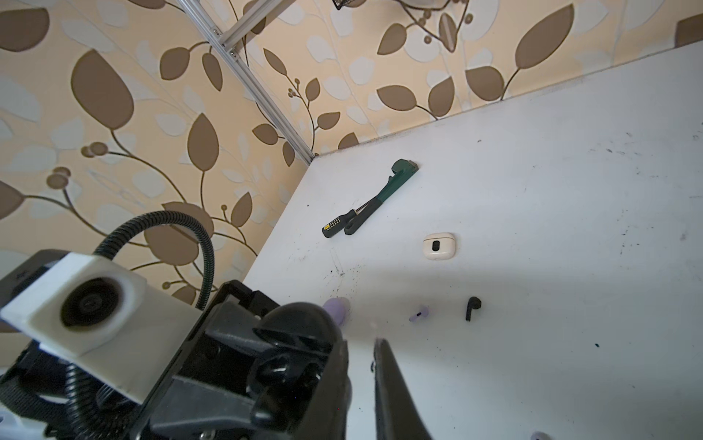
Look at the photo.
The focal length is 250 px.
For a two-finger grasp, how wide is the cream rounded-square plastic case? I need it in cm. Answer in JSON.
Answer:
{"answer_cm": 5.1}
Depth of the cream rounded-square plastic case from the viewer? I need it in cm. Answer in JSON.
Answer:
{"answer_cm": 40.9}
